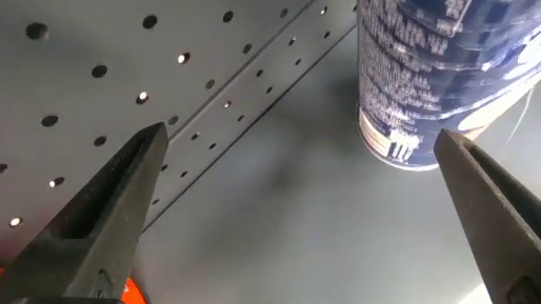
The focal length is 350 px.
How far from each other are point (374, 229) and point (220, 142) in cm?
10.4

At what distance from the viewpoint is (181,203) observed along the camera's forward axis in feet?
0.732

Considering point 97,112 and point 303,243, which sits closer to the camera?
point 97,112

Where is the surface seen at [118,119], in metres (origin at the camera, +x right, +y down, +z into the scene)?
(-0.062, -0.013, 0.141)

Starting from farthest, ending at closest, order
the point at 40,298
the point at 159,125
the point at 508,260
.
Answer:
the point at 159,125 > the point at 508,260 > the point at 40,298

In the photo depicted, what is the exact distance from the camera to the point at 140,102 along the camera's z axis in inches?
5.67

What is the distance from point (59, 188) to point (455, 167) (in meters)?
0.153

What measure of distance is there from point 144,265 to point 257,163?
0.319 ft

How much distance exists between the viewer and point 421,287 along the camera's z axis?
0.179 meters

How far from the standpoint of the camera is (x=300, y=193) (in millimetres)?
207

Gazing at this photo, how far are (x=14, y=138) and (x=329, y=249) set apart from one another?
0.512ft

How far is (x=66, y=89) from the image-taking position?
0.379 ft

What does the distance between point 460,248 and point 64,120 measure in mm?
194

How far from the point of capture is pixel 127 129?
5.87 inches

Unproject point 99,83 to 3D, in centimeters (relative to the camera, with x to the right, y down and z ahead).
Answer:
(-6.1, -2.4, 12.3)

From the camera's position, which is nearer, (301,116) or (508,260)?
(508,260)

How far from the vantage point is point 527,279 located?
0.079 metres

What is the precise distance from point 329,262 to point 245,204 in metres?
0.061

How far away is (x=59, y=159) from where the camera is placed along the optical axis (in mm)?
134

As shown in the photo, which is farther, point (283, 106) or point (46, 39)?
point (283, 106)

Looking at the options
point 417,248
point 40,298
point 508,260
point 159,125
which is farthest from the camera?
point 417,248

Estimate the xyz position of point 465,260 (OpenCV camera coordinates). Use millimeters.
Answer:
(103, 57, 178)

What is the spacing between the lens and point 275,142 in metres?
0.219
